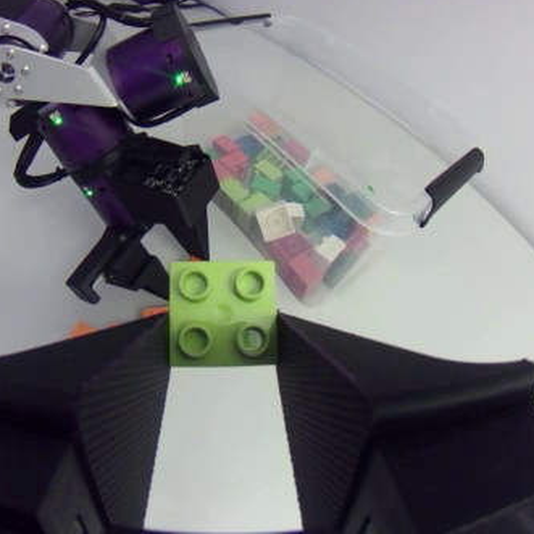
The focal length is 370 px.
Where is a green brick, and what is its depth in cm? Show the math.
Pixel: (220, 291)
Opposite edges: (170, 313), (276, 313)
Size in the image = 276 - 170 = 106 px
Physical size ≈ 2.9 cm
Depth = focal length × physical size / size in the image = 370 × 2.9 / 106 = 10.1 cm
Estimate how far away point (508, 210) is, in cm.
47.8
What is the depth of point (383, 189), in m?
0.382
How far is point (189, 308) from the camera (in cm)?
9.9
